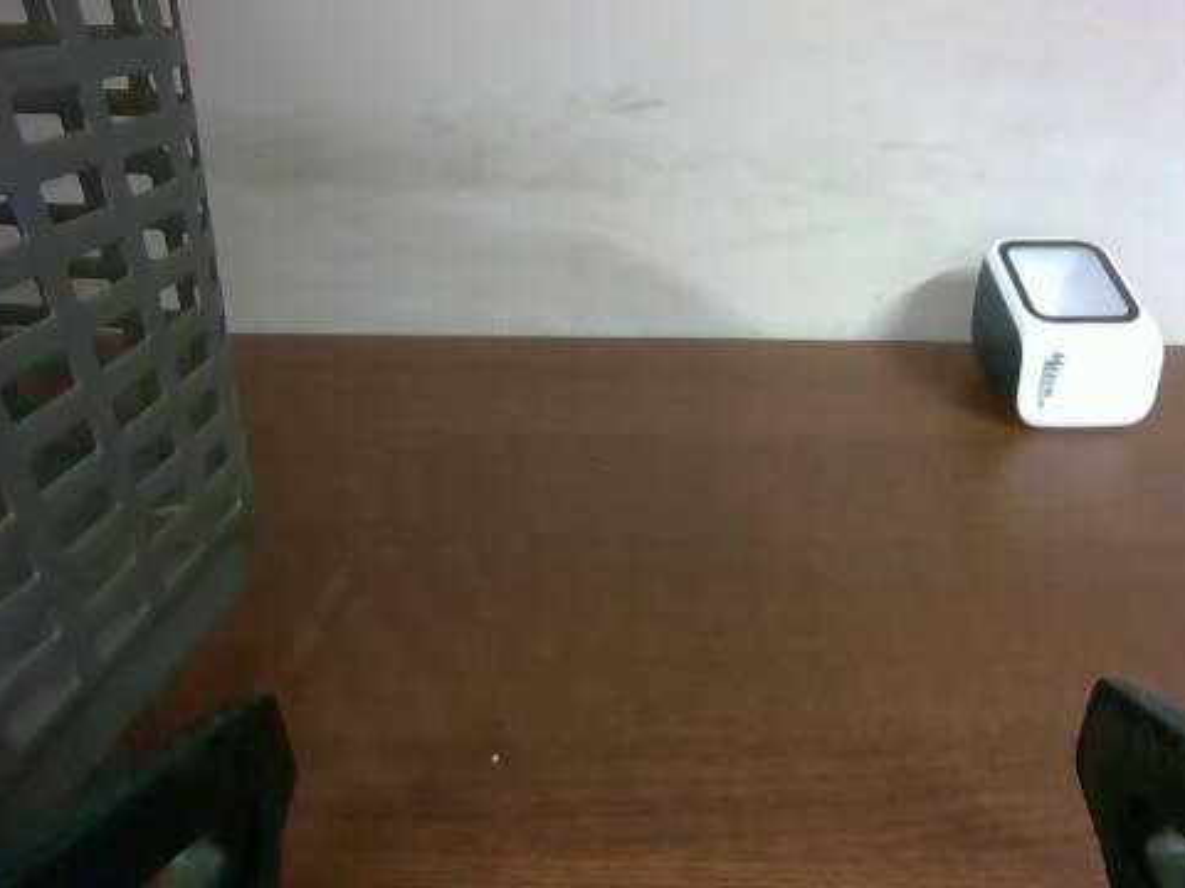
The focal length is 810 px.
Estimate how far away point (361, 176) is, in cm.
58.3
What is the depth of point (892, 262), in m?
0.60
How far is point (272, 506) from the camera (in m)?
0.43
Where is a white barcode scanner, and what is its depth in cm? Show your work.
Location: (1070, 346)
Endpoints: (973, 333), (1159, 333)
Apparent span = 1159 - 973 = 186 px
Actual span ≈ 12.0 cm
Distance from the camera = focal length × actual span / apparent span = 810 × 12.0 / 186 = 52.3 cm
